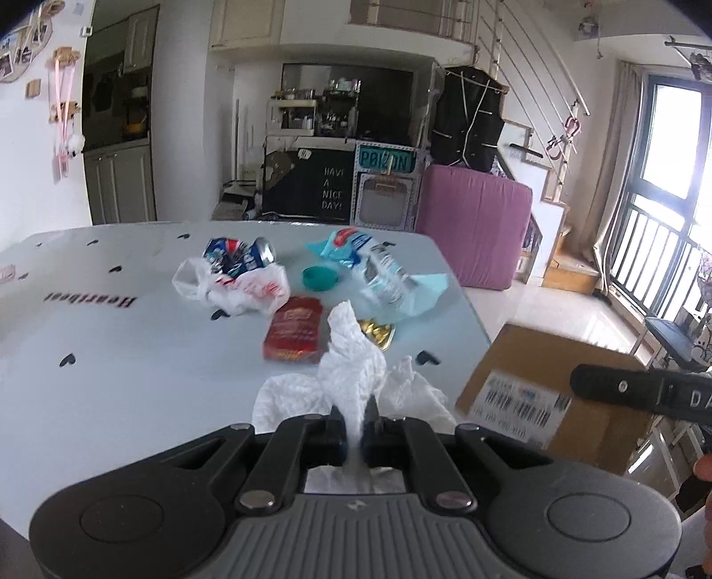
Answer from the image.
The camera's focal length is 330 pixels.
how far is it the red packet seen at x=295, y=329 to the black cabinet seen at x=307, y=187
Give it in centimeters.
Roughly 198.0 cm in a straight line.
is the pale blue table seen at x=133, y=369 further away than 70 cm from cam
No.
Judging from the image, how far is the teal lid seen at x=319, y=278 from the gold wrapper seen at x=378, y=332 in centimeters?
It comes to 15.3 cm.
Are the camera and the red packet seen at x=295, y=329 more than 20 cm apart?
Yes.
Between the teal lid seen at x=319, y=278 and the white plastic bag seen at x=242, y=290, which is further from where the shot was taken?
The teal lid is more distant.
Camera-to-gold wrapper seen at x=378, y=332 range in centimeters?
The camera is 35.3 cm from the gold wrapper seen at x=378, y=332.
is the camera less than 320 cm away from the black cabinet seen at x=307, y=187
Yes.
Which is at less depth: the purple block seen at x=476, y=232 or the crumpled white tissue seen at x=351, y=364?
The crumpled white tissue is in front.
